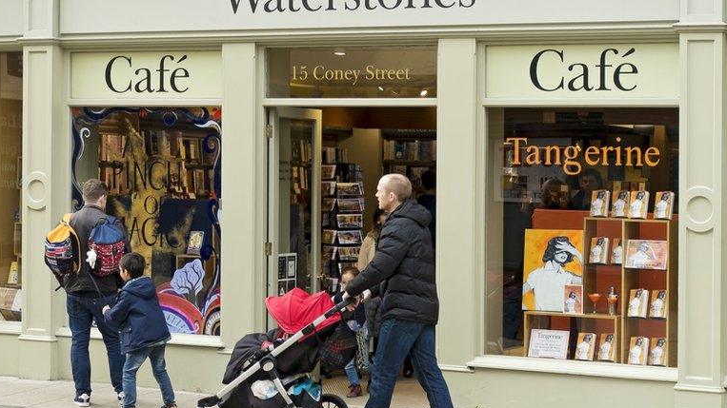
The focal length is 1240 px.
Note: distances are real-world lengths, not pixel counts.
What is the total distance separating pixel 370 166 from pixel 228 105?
10.8ft

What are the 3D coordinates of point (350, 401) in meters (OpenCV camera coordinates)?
(-0.12, 1.76, 11.00)

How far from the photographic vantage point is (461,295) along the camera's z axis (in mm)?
10315

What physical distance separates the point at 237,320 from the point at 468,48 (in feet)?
10.4

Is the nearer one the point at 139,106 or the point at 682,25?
the point at 682,25

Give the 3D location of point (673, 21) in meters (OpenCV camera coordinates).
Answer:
(2.40, -1.42, 9.60)

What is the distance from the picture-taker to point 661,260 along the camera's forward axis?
391 inches

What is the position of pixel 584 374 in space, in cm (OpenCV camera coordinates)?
(177, 136, 991)

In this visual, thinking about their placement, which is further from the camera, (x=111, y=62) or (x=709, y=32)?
(x=111, y=62)

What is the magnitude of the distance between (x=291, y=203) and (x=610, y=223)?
3.12m

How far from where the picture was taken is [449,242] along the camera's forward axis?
10.4m

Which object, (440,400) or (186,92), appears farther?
(186,92)

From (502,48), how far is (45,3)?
4425 mm

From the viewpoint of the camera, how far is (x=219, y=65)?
11323 millimetres

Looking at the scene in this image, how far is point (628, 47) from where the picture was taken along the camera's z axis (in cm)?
992

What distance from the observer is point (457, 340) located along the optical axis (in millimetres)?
10324

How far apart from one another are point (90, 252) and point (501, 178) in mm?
3485

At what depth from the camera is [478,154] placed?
1033 cm

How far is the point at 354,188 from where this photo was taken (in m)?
13.1

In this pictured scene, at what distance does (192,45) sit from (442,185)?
2.76 metres

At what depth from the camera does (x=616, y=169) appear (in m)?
10.1
